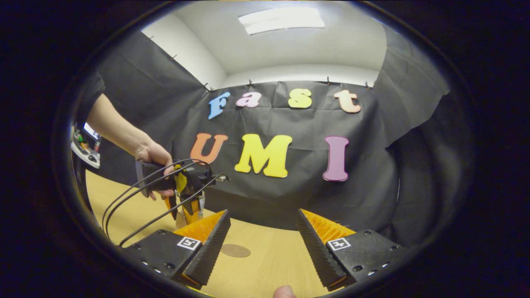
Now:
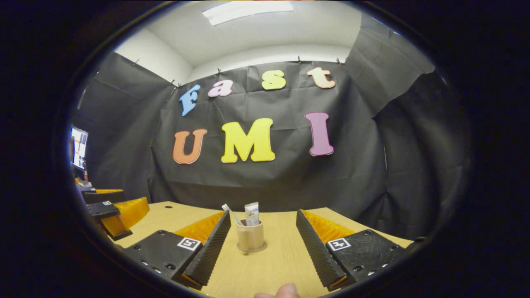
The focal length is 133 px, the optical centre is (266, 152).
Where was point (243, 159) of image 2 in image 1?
[256, 171]
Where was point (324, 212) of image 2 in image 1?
hidden
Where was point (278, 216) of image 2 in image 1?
[273, 233]
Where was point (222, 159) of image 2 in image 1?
[236, 168]
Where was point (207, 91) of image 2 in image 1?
[236, 100]
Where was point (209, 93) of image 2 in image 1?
[237, 102]
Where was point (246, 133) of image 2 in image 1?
[264, 147]
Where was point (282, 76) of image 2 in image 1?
[309, 95]
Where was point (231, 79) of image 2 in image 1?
[260, 92]
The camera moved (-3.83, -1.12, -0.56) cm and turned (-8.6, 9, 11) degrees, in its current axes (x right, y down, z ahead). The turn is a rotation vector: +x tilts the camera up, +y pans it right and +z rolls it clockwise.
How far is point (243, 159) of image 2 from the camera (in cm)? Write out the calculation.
Match in image 1: (256, 171)
Lens distortion: small
With the camera's turn undone = (256, 171) rotated by (8.6, -9, -11) degrees = (237, 155)
Shift in x = 237 - 243 = -6 px, too small to triangulate
Estimated depth ~ 85.8 cm
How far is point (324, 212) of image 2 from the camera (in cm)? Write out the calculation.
Match in image 1: hidden, so can't triangulate
Estimated depth ~ 61.4 cm
